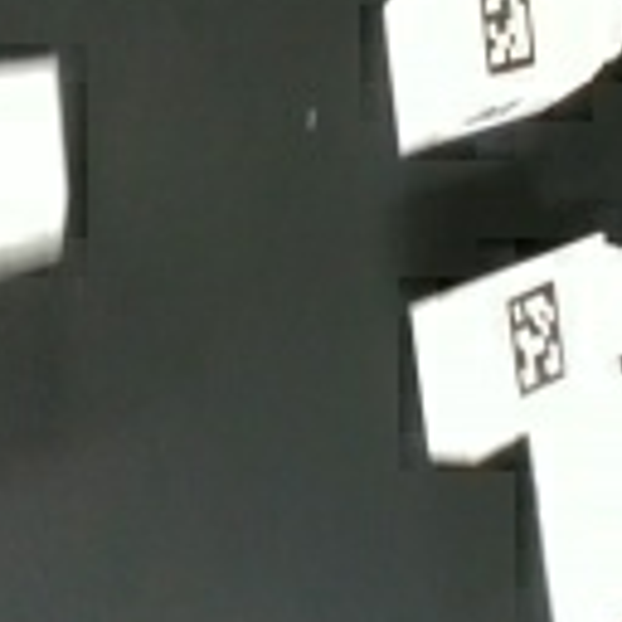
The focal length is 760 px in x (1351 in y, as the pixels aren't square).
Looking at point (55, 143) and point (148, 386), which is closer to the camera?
point (55, 143)

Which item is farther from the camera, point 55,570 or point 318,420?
point 318,420

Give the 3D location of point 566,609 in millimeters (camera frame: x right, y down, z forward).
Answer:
(97, 64, 284)

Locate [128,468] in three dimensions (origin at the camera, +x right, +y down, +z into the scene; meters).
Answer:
(-0.055, 0.027, 0.239)

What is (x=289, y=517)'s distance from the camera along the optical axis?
0.831 feet

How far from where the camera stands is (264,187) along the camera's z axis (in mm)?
258

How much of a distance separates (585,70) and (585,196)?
0.041 meters

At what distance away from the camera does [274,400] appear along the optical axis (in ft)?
0.834

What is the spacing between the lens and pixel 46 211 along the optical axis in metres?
0.208

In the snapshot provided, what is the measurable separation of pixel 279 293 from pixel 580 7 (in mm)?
122

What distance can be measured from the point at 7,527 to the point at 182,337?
0.192 ft

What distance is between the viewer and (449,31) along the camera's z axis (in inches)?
9.86

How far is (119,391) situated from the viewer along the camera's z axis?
0.239 metres

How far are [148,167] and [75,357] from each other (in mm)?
40

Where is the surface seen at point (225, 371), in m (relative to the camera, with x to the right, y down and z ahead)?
(-0.027, 0.011, 0.250)

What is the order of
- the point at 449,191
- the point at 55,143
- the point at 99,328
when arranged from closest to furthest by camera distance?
the point at 55,143 < the point at 99,328 < the point at 449,191

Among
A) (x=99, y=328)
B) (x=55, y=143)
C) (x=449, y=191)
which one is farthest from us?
(x=449, y=191)

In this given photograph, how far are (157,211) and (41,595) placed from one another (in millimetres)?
73

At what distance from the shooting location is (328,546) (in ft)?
0.843

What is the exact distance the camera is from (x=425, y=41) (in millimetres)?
254

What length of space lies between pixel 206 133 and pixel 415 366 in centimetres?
8.5

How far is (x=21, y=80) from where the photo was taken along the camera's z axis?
207mm
